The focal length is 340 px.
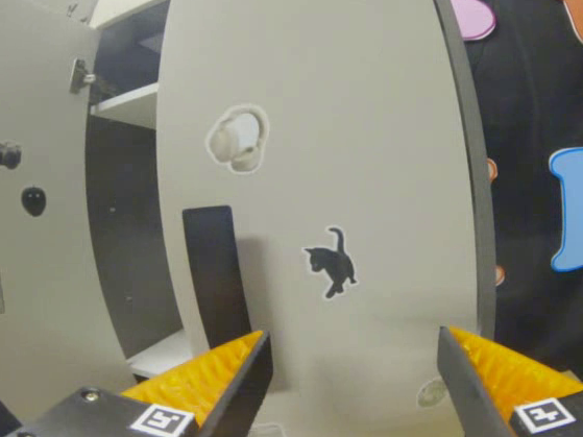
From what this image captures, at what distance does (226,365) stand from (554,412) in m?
0.12

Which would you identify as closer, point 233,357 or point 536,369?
point 536,369

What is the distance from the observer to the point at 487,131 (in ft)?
1.87

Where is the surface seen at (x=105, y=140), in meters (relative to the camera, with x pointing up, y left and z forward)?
(0.128, 0.294, 0.451)

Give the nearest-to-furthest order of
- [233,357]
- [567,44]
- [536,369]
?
[536,369]
[233,357]
[567,44]

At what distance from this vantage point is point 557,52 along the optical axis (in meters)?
0.48

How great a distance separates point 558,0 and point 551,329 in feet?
3.10

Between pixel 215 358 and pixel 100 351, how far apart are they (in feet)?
1.27

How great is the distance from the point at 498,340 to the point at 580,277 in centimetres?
26.4

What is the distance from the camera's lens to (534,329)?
1.984 feet

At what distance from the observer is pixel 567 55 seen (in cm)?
47.4

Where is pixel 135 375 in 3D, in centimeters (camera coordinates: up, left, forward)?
(-28.5, 26.2, 44.1)

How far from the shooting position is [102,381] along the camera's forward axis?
0.37 m

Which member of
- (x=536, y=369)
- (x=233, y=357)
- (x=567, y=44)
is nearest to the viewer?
(x=536, y=369)

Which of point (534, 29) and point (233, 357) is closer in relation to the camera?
point (233, 357)

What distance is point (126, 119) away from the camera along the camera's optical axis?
0.48 m

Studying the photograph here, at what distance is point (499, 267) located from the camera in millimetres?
612

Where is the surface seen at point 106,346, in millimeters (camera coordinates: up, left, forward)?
(-211, 276, 401)

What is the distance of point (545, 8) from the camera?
1.521 feet

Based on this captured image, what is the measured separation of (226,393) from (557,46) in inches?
34.61

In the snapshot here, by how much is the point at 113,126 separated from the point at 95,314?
1.045 ft

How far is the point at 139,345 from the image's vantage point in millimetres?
488

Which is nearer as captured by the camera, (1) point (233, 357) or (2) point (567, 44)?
(1) point (233, 357)
